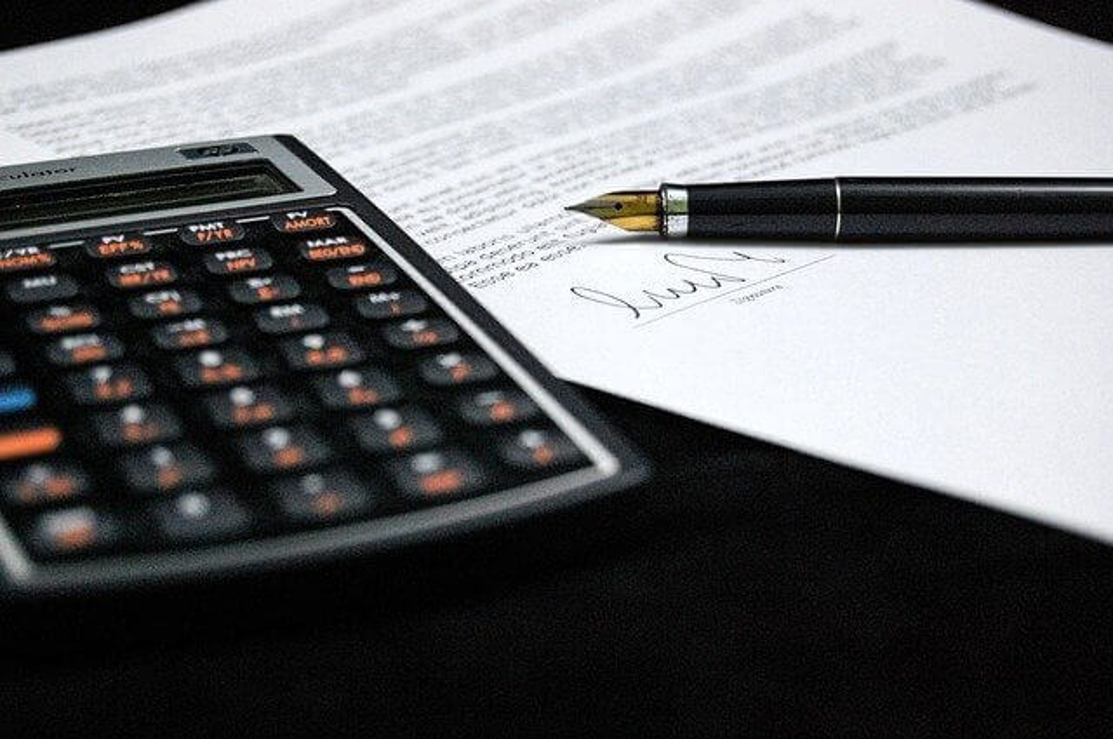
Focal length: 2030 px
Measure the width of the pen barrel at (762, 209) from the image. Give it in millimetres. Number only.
10
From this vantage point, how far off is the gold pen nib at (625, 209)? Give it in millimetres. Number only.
375
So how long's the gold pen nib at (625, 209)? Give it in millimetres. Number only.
17
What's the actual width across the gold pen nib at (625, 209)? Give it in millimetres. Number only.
7
